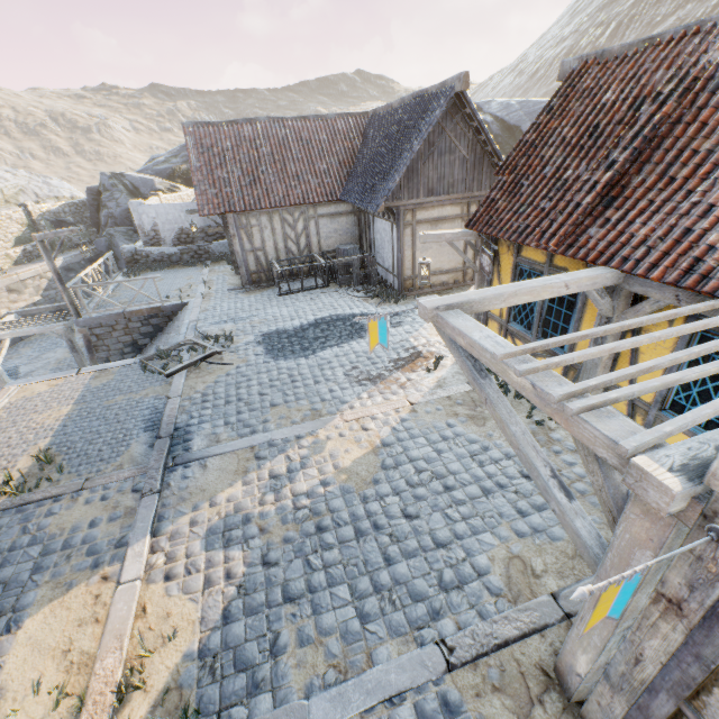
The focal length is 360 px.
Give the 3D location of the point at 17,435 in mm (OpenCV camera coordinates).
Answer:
(-7137, 1582, 7500)

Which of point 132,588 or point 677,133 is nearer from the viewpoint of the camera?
point 132,588

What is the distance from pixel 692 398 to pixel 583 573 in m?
2.63

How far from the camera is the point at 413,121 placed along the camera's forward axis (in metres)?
11.1

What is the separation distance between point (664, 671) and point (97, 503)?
704 cm

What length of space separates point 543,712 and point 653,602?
200 centimetres

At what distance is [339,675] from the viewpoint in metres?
3.63

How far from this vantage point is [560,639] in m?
3.75

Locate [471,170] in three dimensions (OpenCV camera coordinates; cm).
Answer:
(355, -601, 1141)

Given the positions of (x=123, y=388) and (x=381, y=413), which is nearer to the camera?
(x=381, y=413)

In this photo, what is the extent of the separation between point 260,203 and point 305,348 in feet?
23.7

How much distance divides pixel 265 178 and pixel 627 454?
15.1 metres

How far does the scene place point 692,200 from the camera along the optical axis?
4504mm

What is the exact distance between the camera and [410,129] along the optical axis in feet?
36.5

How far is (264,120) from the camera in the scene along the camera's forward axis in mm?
14875

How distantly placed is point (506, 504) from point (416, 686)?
2.54m

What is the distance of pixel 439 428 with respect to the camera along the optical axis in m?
6.68

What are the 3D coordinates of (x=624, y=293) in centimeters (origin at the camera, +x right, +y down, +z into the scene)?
(364, -90, 495)

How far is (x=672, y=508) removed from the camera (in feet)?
6.20

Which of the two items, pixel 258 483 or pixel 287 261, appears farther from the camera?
pixel 287 261

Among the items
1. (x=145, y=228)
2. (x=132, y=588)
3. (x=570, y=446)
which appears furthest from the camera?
(x=145, y=228)

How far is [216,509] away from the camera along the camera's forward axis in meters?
5.48

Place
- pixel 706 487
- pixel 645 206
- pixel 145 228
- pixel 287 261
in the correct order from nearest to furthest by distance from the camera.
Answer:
1. pixel 706 487
2. pixel 645 206
3. pixel 287 261
4. pixel 145 228
